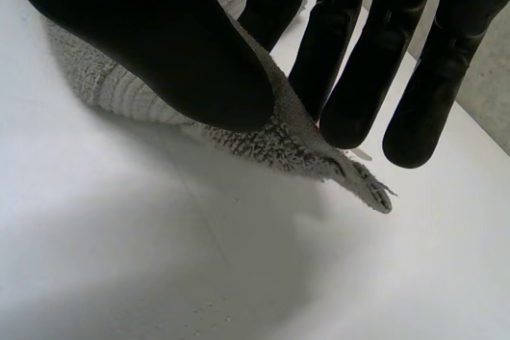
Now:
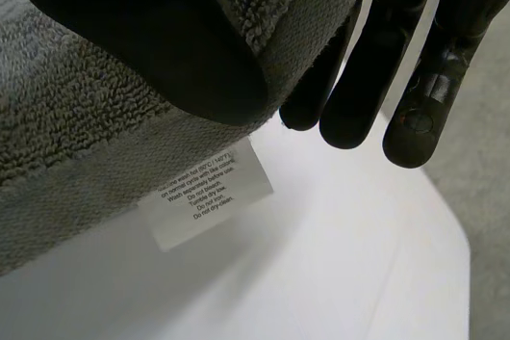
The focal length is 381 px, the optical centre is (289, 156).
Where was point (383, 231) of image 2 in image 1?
out of view
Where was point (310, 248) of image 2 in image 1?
out of view
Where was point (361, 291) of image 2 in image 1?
out of view
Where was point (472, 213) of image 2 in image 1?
out of view
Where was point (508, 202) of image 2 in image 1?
out of view
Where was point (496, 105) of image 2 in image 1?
out of view
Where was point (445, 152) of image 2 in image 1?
out of view
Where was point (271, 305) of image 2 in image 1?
out of view
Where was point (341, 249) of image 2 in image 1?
out of view
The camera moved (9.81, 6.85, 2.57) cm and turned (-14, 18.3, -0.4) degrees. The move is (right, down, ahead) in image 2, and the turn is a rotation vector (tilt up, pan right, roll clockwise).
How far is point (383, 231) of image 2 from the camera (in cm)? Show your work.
Same point in image 1: out of view, so can't triangulate
Depth ≈ 37.0 cm
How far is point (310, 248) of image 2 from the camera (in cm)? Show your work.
Same point in image 1: out of view, so can't triangulate
Depth ≈ 26.6 cm
